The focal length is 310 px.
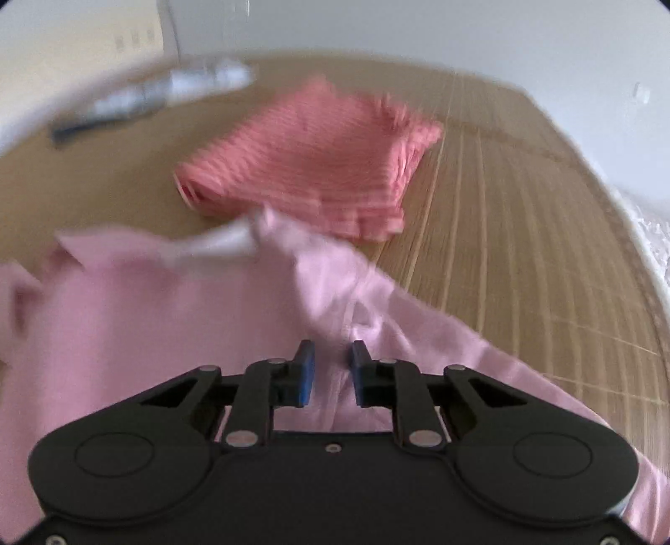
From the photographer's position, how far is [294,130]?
289 mm

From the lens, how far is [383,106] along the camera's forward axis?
319 millimetres

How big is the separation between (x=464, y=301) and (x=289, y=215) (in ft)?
0.442

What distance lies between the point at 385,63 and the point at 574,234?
1.051 m

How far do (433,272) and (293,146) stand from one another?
6.89 inches

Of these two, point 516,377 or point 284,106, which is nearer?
point 516,377

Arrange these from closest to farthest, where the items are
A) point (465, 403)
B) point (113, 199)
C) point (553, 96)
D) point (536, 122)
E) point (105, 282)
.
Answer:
point (465, 403), point (105, 282), point (113, 199), point (536, 122), point (553, 96)

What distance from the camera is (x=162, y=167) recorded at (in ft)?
1.104

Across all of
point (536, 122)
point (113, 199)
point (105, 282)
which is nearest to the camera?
point (105, 282)

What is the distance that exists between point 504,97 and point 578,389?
91.9cm

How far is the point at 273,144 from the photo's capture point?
27.5 centimetres

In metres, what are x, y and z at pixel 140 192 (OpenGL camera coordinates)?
(-0.218, 0.097, -0.295)

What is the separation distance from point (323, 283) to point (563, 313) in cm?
17.7

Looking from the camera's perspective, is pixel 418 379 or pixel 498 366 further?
pixel 498 366

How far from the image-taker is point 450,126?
43.7 centimetres

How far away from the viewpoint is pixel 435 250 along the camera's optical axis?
227mm

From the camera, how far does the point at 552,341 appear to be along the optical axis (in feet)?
0.552

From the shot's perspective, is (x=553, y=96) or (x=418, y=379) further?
(x=553, y=96)

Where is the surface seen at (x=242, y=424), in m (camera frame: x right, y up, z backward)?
(-0.020, -0.032, -0.061)

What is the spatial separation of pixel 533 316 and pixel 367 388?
0.155 metres

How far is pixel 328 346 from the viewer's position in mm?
146

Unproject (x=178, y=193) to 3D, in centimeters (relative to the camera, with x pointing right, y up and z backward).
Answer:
(-16.0, 8.7, -28.6)

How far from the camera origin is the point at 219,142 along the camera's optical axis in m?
0.265
